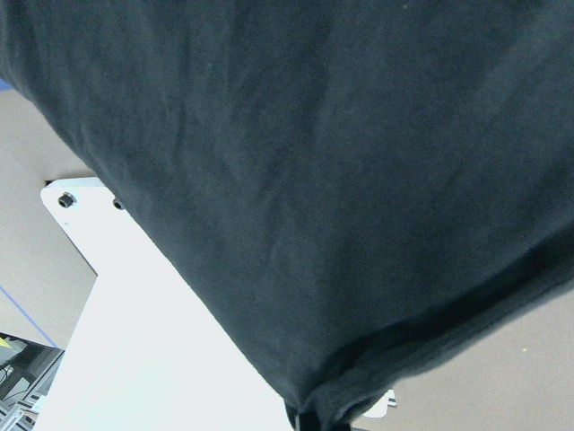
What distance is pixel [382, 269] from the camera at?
roughly 14.9 cm

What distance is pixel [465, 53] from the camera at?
roughly 12.9 cm

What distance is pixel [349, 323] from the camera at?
roughly 15.5 cm

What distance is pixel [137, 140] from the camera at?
roughly 17.0 cm

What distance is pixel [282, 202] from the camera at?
roughly 15.4 cm

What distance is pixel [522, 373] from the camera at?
roughly 28.1 cm

